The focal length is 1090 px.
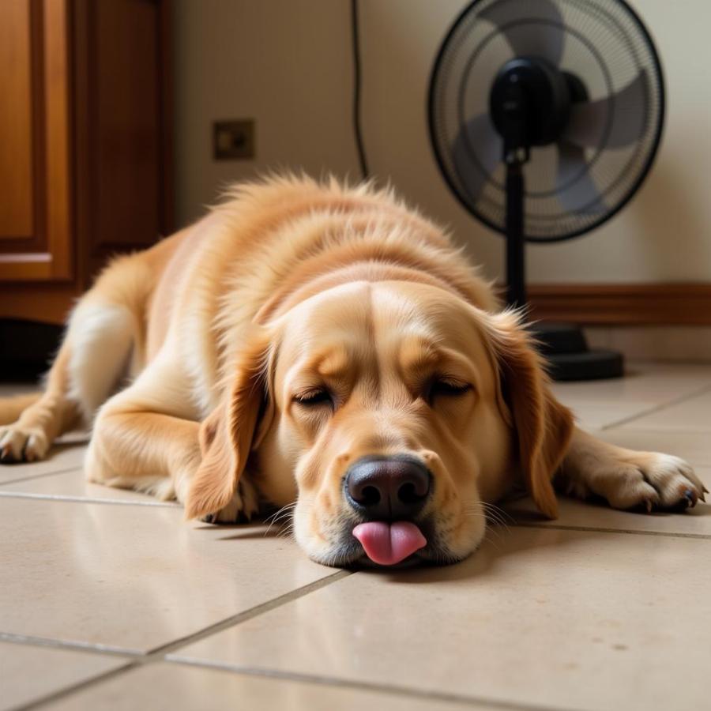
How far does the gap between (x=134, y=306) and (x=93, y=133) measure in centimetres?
140

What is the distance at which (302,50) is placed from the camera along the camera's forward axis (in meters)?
4.37

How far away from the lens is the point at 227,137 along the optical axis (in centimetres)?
453

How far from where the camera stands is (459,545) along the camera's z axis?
51.2 inches

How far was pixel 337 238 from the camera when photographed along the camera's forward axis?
1908mm

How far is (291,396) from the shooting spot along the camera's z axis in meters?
1.49

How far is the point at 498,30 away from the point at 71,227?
1484 mm

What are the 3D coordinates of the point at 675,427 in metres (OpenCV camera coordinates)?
(0.69, 0.16, 2.37)

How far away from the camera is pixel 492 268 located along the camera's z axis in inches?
163

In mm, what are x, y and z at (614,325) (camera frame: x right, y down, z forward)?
(959, -113, 4043)

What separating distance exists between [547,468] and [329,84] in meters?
3.02

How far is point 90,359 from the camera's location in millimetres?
2525

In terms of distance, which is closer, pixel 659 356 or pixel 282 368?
pixel 282 368

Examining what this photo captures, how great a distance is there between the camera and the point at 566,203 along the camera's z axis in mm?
3311

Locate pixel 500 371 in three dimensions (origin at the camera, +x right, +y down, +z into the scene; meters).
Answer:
(0.22, 0.02, 1.65)

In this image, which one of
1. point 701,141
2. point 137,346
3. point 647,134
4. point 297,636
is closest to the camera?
point 297,636

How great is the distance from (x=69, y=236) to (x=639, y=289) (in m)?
1.99

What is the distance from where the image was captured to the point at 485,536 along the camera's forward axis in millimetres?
1444

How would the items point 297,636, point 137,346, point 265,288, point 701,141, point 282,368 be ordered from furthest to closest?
point 701,141, point 137,346, point 265,288, point 282,368, point 297,636

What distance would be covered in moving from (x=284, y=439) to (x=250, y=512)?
141 millimetres

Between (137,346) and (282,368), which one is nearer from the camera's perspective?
(282,368)

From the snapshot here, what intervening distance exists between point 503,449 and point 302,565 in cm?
42
